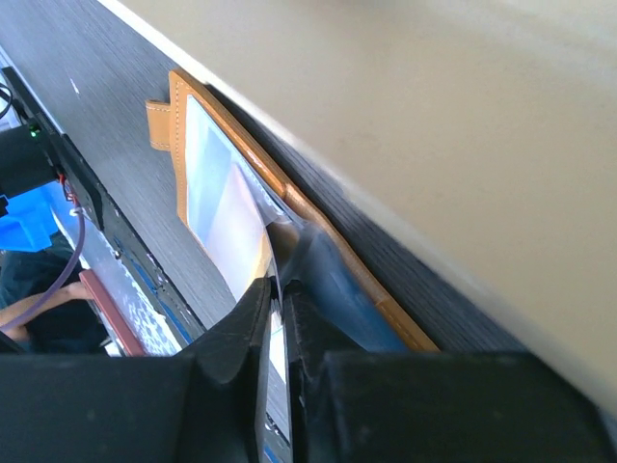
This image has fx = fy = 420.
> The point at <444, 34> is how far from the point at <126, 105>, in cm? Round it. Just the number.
19
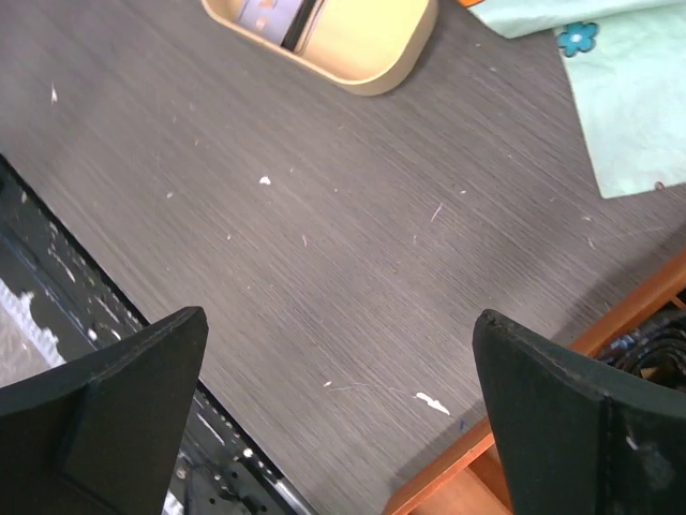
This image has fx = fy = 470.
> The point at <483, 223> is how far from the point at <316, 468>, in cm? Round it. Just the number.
25
